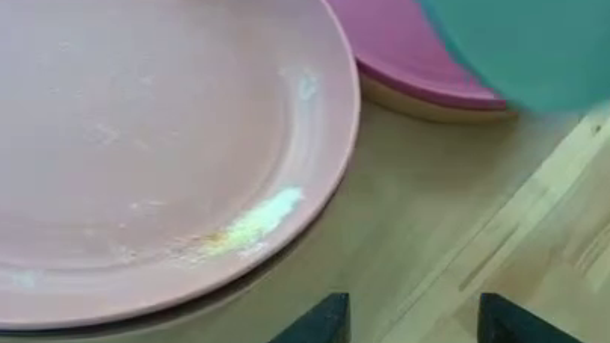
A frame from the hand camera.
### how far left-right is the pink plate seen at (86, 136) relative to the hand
left: 11.6 cm

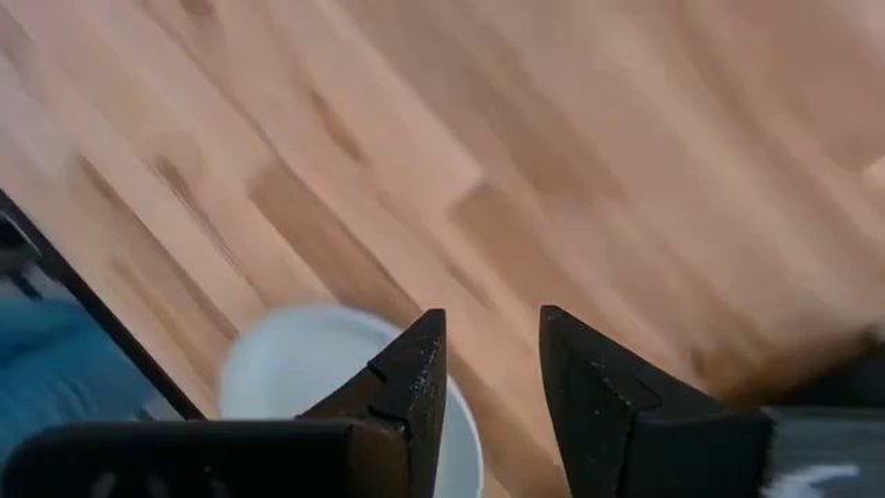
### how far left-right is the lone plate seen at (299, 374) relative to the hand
left: 12.0 cm

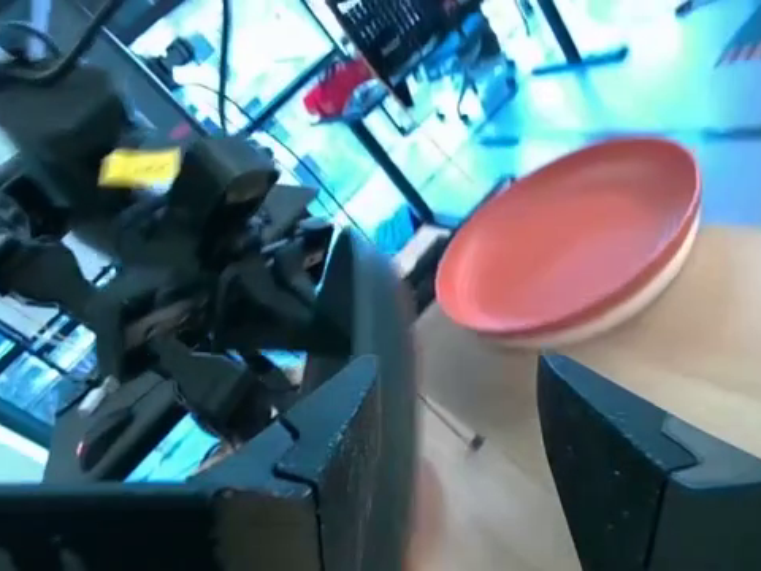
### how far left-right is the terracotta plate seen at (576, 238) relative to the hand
right: 11.0 cm

